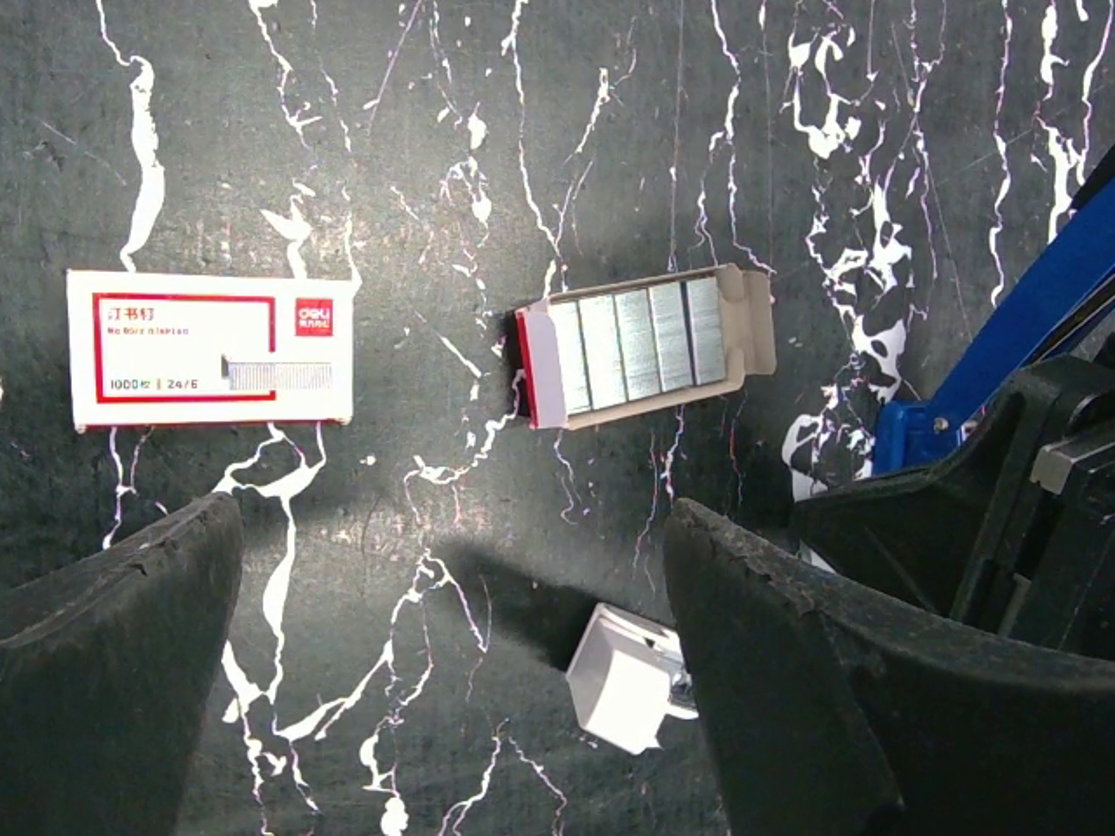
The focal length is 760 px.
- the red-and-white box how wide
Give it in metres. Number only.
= 0.037
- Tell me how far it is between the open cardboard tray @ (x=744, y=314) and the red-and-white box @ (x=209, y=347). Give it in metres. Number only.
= 0.166
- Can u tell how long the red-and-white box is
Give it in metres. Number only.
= 0.068
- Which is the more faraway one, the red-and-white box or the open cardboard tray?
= open cardboard tray
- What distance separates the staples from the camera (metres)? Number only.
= 0.242
